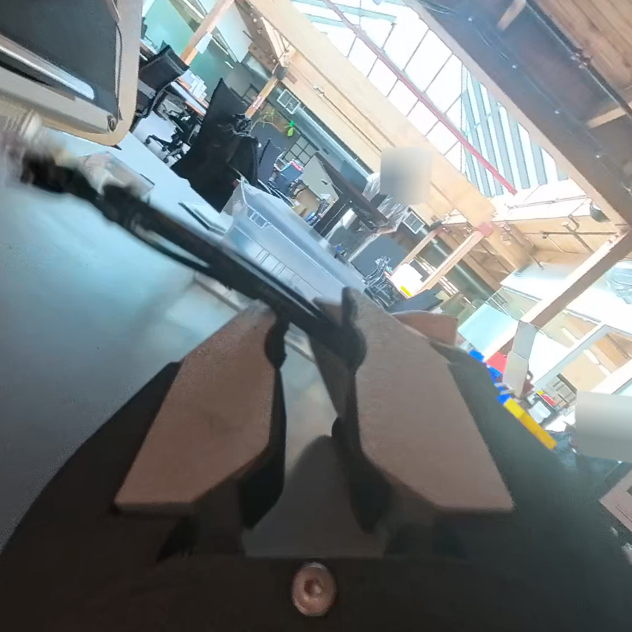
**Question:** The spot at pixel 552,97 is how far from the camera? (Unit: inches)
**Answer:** 146.6 inches.

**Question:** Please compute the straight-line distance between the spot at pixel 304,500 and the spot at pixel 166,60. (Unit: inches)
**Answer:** 155.9 inches.

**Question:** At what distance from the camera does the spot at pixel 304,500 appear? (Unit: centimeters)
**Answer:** 26.2 centimeters.

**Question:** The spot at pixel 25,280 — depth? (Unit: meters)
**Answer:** 0.234 meters.

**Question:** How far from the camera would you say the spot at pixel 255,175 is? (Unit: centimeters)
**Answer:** 221.6 centimeters.

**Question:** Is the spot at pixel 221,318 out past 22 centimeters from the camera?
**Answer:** Yes.

